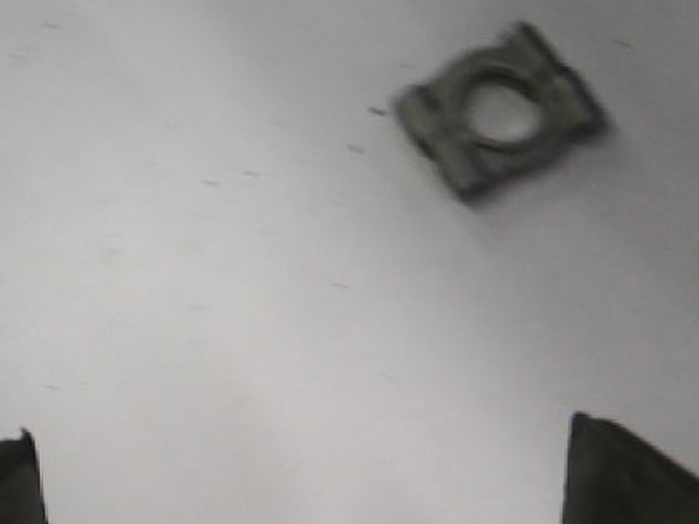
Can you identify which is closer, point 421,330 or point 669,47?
point 421,330

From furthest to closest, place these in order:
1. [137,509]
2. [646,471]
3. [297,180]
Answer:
1. [297,180]
2. [137,509]
3. [646,471]

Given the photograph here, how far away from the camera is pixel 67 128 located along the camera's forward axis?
0.280 meters

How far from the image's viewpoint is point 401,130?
275 mm

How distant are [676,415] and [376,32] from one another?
6.10 inches

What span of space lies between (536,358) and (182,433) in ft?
0.365

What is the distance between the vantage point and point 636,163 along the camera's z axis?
0.269 m

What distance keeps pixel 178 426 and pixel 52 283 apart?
0.212ft

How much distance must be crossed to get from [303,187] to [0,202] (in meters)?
0.104

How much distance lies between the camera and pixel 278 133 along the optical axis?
277mm

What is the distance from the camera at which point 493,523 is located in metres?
0.242

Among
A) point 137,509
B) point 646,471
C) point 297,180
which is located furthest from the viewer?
point 297,180

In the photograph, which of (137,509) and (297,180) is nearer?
(137,509)

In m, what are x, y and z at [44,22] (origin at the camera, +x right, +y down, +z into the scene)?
(-0.110, -0.087, 0.291)

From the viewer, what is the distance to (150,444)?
0.251m

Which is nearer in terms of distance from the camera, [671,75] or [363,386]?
[363,386]

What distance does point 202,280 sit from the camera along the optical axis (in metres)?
0.264

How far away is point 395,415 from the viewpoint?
251 mm

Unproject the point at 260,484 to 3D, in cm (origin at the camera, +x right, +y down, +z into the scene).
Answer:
(-2.7, 6.8, 24.7)

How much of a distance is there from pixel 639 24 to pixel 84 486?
233 millimetres

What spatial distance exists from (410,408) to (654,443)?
2.77 inches

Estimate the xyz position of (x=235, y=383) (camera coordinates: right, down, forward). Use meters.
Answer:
(-0.036, 0.038, 0.255)

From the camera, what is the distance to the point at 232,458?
0.249 metres
